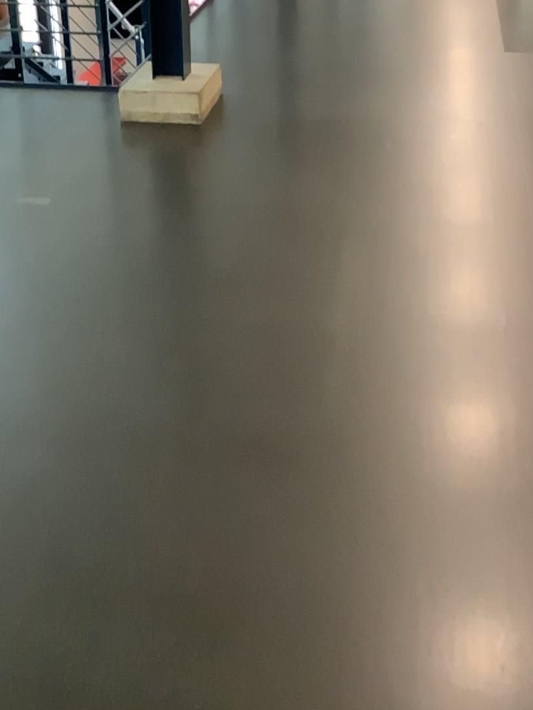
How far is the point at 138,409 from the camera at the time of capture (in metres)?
2.68

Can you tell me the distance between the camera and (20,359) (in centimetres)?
288

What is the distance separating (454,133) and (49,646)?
3060 millimetres

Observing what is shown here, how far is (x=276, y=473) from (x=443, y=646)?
0.60 meters

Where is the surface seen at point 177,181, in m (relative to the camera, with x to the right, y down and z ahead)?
(-0.34, -0.66, 4.00)

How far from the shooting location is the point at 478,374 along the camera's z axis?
111 inches

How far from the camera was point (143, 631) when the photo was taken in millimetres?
2057

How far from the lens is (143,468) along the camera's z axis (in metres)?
2.48

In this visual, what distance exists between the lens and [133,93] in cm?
471

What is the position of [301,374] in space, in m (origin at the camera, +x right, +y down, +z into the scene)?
(0.09, 0.05, 2.82)

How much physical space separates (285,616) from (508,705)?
17.1 inches

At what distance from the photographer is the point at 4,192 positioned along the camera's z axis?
3913 mm

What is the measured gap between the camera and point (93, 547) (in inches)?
88.7

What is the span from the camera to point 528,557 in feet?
7.30

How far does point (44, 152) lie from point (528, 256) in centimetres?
203

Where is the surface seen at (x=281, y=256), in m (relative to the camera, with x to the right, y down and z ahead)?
(0.05, -0.32, 3.44)
